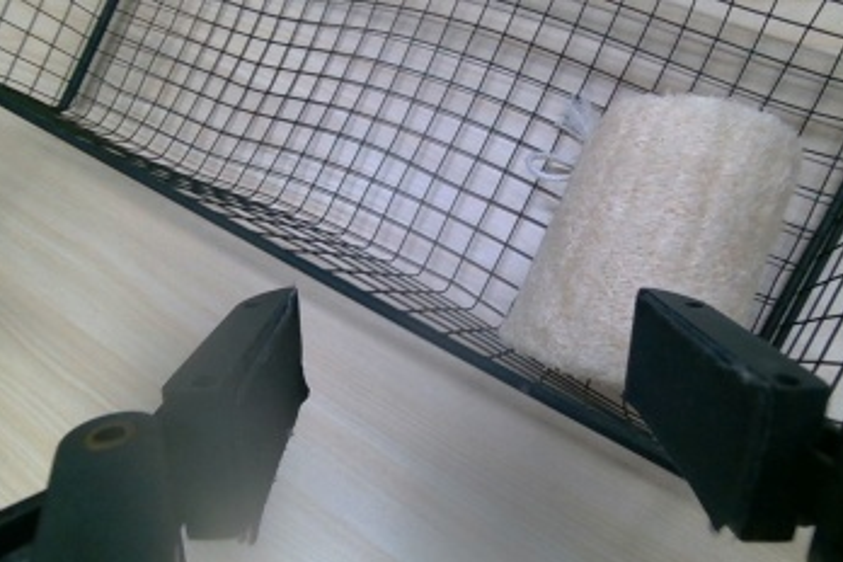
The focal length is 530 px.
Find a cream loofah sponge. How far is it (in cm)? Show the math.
Position in the image: (667, 221)
Opposite edges: (599, 380), (727, 101)
Span in the image = sqrt((727 - 599)^2 + (380 - 101)^2) = 307 px
Real span: about 7.9 cm
Distance from the camera = focal length * real span / span in the image = 530 * 7.9 / 307 = 13.6 cm
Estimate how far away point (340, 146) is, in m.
0.24
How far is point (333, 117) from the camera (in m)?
0.24
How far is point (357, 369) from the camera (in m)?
0.22
